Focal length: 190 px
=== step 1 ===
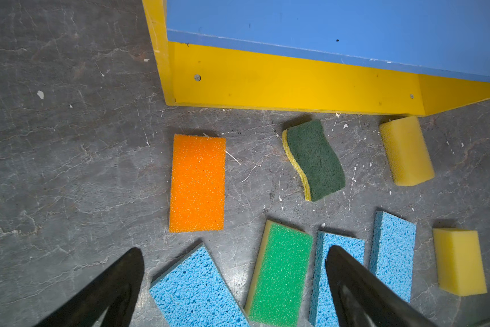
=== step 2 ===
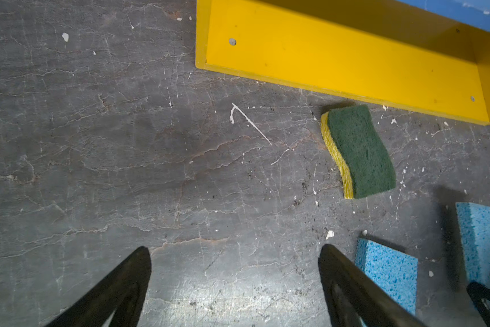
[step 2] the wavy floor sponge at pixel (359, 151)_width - 67 millimetres
